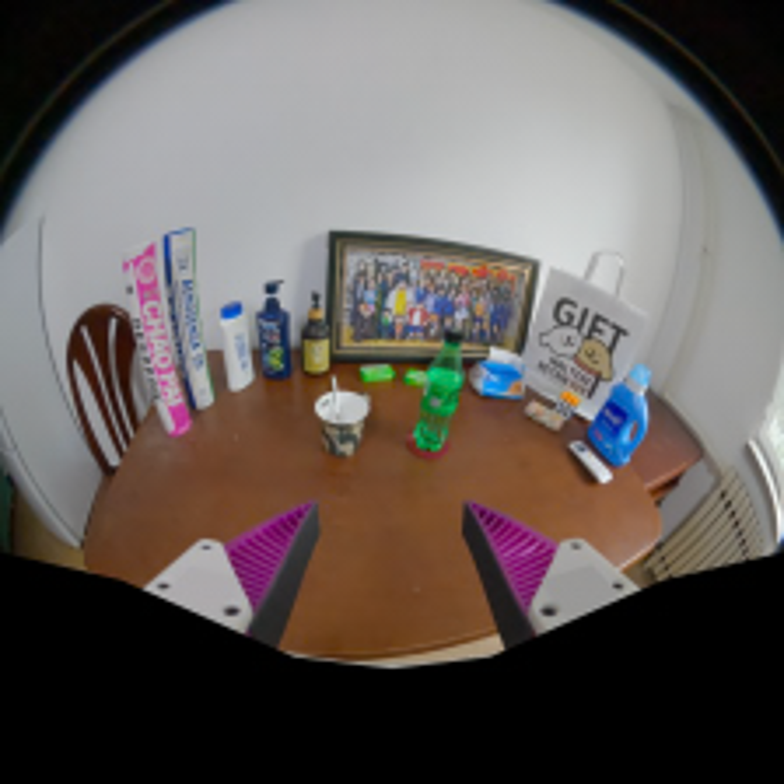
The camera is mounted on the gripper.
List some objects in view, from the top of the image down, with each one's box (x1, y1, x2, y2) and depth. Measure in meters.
blue white long box: [164, 228, 214, 410]; 0.407 m
framed group photo: [326, 231, 539, 360]; 0.787 m
pink long box: [122, 242, 192, 438]; 0.422 m
white gift bag: [522, 252, 648, 420]; 0.687 m
dark blue pump bottle: [256, 280, 290, 378]; 0.645 m
brown pump bottle: [301, 294, 329, 374]; 0.703 m
white shampoo bottle: [220, 301, 256, 392]; 0.587 m
green plastic bottle: [413, 329, 466, 452]; 0.494 m
blue tissue pack: [469, 360, 525, 399]; 0.766 m
blue detergent bottle: [588, 364, 651, 466]; 0.585 m
paper cup: [315, 392, 371, 458]; 0.575 m
white remote control: [570, 441, 612, 483]; 0.622 m

